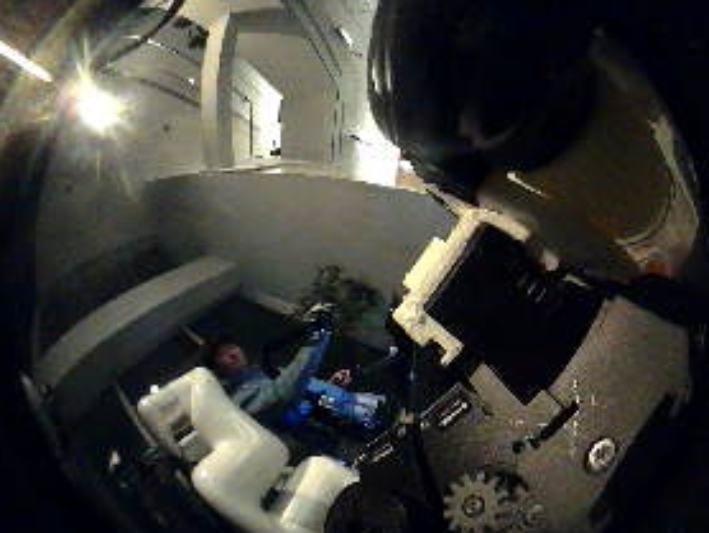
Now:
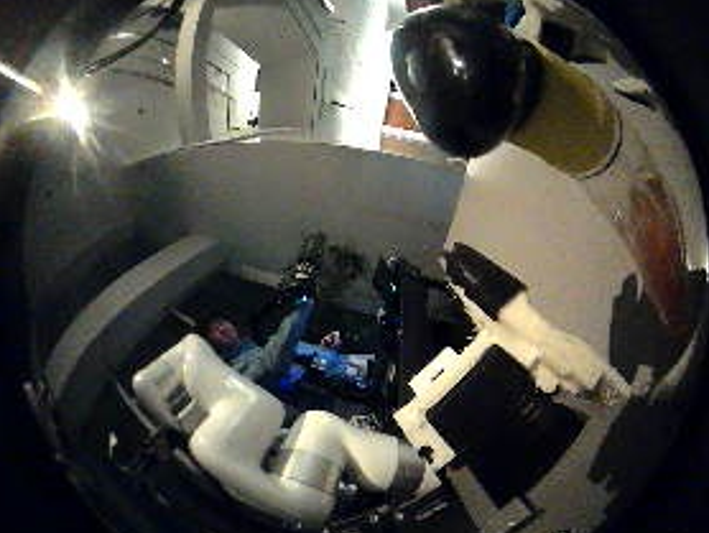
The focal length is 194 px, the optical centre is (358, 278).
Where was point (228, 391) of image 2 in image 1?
[233, 429]
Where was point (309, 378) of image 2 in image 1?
[316, 415]
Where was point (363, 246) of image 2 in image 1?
[377, 280]
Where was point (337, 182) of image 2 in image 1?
[354, 216]
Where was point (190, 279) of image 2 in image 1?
[204, 299]
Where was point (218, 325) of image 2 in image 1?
[227, 349]
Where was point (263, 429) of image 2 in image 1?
[266, 469]
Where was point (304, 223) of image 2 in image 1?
[320, 254]
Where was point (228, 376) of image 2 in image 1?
[234, 414]
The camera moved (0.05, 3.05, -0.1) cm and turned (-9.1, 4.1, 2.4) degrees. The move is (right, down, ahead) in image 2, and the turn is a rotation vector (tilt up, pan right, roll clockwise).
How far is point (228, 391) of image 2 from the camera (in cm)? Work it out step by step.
In image 1: (233, 429)
Lens distortion: too large to triangulate
Depth by eye ≈ 22.3 cm
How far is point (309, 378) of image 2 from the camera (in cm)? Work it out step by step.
In image 1: (316, 415)
Lens distortion: too large to triangulate
Depth by eye ≈ 75.2 cm
